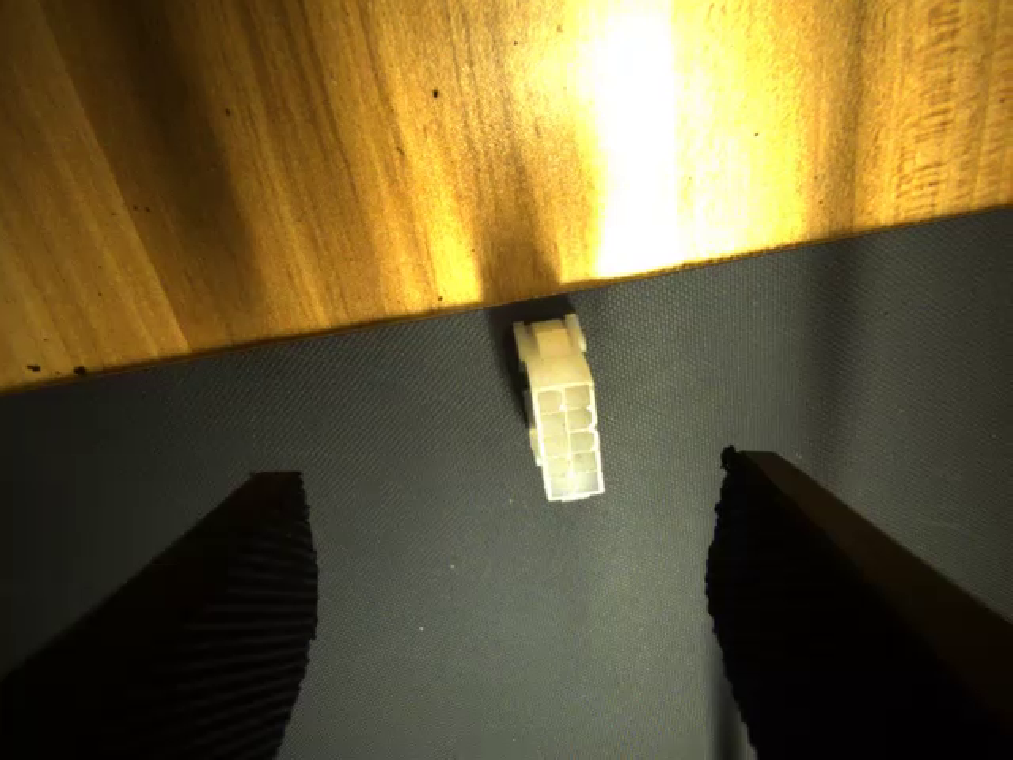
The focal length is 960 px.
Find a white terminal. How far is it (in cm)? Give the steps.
Pixel: (550, 347)
Edges: (548, 320), (574, 499)
Apparent size = √((574 − 548)² + (499 − 320)²) = 181 px
Real size ≈ 3.5 cm
Depth = focal length × real size ÷ apparent size = 960 × 3.5 ÷ 181 = 18.6 cm
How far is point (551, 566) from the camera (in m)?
0.22
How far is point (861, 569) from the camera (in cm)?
8.6
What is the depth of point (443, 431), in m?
0.20
